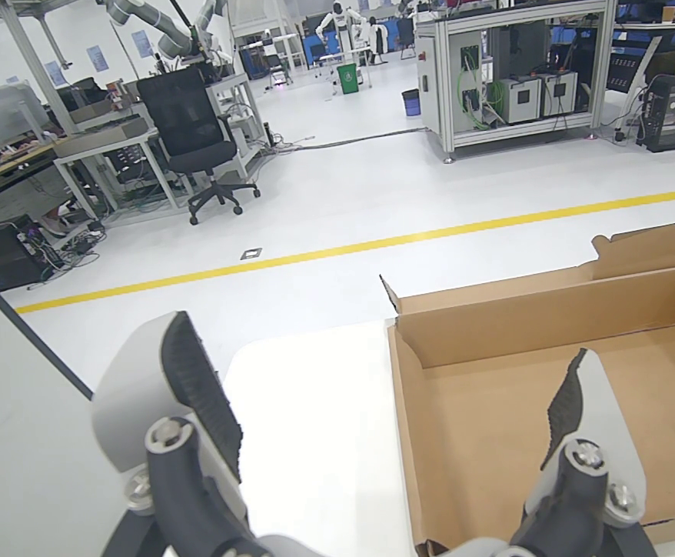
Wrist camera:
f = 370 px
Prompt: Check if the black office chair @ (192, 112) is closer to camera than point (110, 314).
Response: no

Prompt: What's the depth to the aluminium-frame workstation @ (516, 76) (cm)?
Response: about 291.2cm

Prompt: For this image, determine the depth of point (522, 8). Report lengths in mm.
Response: about 2511mm

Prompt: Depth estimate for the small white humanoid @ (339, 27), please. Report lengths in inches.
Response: about 237.2in

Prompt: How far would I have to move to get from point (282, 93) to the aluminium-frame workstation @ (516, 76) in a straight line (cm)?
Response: about 430.3cm

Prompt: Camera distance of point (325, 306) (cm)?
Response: about 179.7cm

